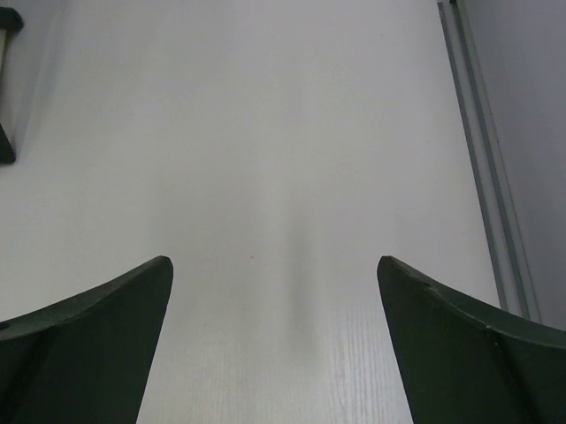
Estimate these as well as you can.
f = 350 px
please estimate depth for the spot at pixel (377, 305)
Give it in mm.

Roughly 349 mm

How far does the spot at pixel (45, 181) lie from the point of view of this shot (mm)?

Roughly 410 mm

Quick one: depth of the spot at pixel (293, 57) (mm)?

Roughly 452 mm

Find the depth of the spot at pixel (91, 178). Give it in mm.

Roughly 408 mm

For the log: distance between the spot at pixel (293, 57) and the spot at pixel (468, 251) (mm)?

Roughly 318 mm

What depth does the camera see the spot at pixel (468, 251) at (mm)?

Roughly 363 mm

